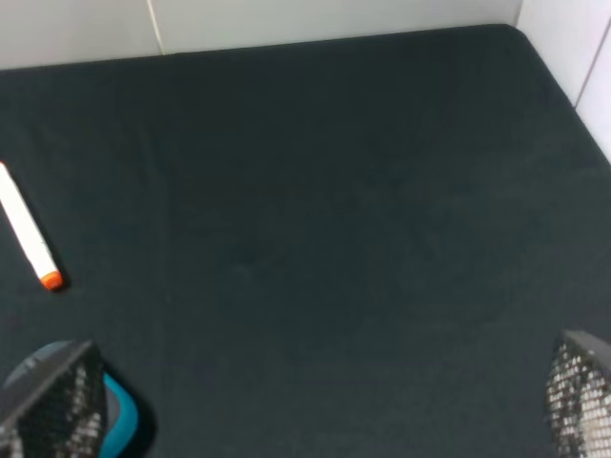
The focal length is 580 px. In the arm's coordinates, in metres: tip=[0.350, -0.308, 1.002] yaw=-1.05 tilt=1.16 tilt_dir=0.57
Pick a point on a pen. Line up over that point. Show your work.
Pen: pixel (28, 232)
Going straight down, the gripper lands: below the picture
Offset right in the picture ~ -0.241 m
Offset up in the picture ~ 0.266 m
Picture right, in the arm's axes = (cos(yaw), sin(yaw)) = (cos(-1.05), sin(-1.05)) = (0.498, -0.867)
Picture up, in the arm's axes = (-sin(yaw), cos(yaw)) = (0.867, 0.498)
Move = offset right * picture right + offset up * picture up = -0.241 * (0.498, -0.867) + 0.266 * (0.867, 0.498) = (0.111, 0.341) m
New position = tip + move = (0.350, -0.308) + (0.111, 0.341) = (0.461, 0.033) m
Distance to move = sqrt(0.111**2 + 0.341**2) = 0.359 m
Lined up before moving (within 0.02 m)? 0.359 >= 0.02, so no
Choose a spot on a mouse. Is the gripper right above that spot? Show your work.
Mouse: pixel (122, 413)
Going straight down, the gripper lands: below the picture
Offset right in the picture ~ -0.132 m
Offset up in the picture ~ 0.104 m
Picture right, in the arm's axes = (cos(yaw), sin(yaw)) = (cos(-1.05), sin(-1.05)) = (0.498, -0.867)
Picture up, in the arm's axes = (-sin(yaw), cos(yaw)) = (0.867, 0.498)
Move = offset right * picture right + offset up * picture up = -0.132 * (0.498, -0.867) + 0.104 * (0.867, 0.498) = (0.024, 0.166) m
New position = tip + move = (0.350, -0.308) + (0.024, 0.166) = (0.374, -0.142) m
Distance to move = sqrt(0.024**2 + 0.166**2) = 0.168 m
Lined up (within 0.02 m)? 0.168 >= 0.02, so no
